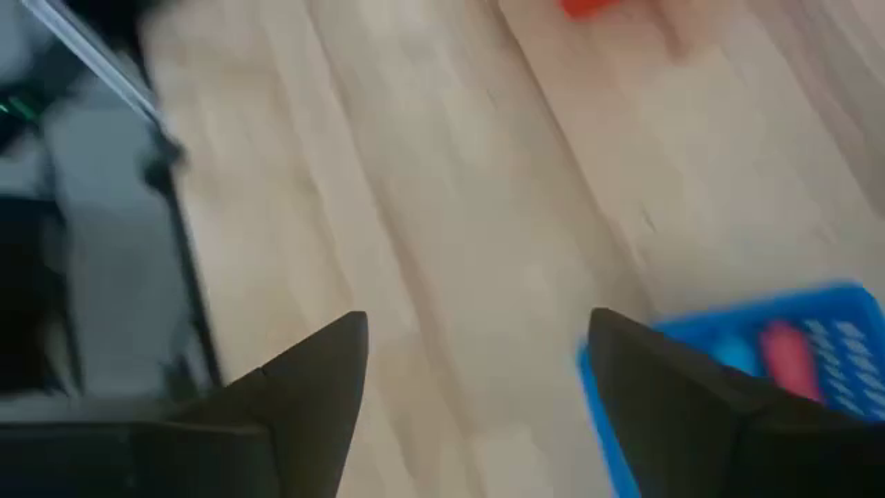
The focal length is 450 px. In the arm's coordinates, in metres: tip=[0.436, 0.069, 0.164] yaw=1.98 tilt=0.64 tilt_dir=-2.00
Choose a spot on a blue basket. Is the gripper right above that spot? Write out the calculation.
Blue basket: at (834, 311)
Spot straight below the gripper: (587, 311)
Offset right in the picture ≈ 0.105 m
Offset up in the picture ≈ 0.003 m
Picture right, in the arm's axes = (cos(yaw), sin(yaw)) = (cos(1.98), sin(1.98)) = (-0.398, 0.917)
Picture up, in the arm's axes = (-sin(yaw), cos(yaw)) = (-0.917, -0.398)
Move = offset right × picture right + offset up × picture up = 0.105 × (-0.398, 0.917) + 0.003 × (-0.917, -0.398) = (-0.045, 0.095) m
Goal = tip + move = (0.436, 0.069) + (-0.045, 0.095) = (0.391, 0.164) m
Length of the move = √((-0.045)² + 0.095²) = 0.105 m
Lined up (within 0.02 m)? 0.105 ≥ 0.02, so no
